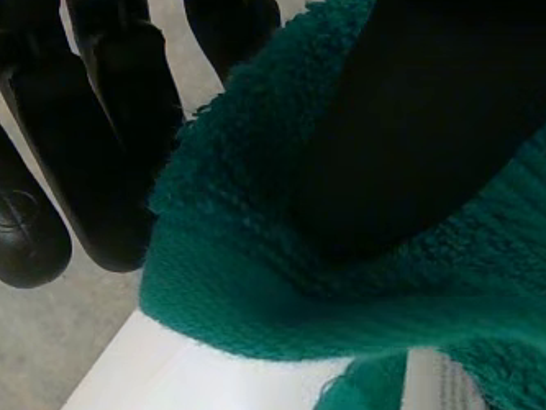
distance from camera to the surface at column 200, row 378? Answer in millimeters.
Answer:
362 mm
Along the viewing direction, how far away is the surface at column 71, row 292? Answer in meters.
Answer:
0.548 m
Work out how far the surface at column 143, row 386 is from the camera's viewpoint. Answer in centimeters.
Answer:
42.3 cm
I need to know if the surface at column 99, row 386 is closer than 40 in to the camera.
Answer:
yes
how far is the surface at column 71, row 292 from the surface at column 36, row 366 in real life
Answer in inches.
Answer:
3.0 in
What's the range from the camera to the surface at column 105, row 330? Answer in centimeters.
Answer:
56.0 cm
